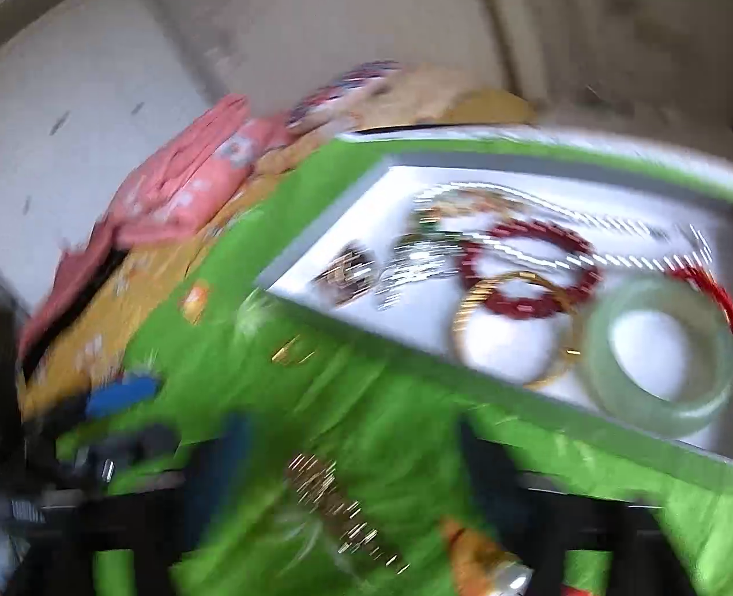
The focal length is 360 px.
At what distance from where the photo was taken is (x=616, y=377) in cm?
11.0

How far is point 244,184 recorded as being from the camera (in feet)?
3.493

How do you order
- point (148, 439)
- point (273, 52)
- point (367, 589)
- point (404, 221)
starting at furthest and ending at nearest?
point (273, 52) > point (404, 221) > point (148, 439) > point (367, 589)

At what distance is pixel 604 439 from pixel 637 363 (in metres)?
0.046

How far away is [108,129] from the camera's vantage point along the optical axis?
149.4cm

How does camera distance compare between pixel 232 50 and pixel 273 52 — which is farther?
pixel 232 50

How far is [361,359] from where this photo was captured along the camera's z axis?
0.188 metres

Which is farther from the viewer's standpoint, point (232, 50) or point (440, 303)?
point (232, 50)

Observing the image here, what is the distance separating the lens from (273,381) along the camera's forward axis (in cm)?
19.9

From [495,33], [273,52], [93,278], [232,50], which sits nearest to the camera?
[495,33]

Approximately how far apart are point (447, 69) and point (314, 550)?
1096 mm

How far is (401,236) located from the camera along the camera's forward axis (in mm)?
246

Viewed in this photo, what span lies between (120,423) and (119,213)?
1125 millimetres

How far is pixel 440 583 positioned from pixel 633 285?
150 millimetres

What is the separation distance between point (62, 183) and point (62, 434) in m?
2.100

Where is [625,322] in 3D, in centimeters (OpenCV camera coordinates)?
(12.6, 0.9, 13.9)

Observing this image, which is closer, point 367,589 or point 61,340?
point 367,589

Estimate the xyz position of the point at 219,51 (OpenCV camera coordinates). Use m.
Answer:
(-0.722, -1.275, 1.376)

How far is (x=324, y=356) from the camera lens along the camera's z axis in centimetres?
19.9

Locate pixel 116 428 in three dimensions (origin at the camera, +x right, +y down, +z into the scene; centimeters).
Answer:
(-20.2, 10.2, 22.1)

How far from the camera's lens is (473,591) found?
3.56 inches

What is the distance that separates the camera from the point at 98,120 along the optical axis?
142.5cm
